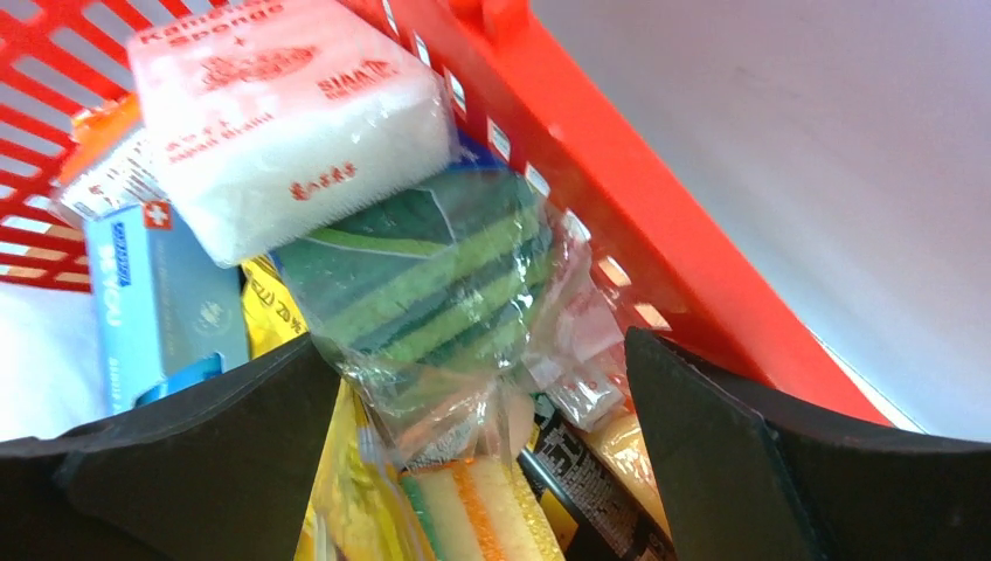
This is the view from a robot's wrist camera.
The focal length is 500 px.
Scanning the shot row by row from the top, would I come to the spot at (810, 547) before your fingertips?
no
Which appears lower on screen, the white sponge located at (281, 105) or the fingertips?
the fingertips
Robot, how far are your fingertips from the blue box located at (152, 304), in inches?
4.1 in
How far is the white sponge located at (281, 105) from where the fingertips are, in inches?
3.1 in
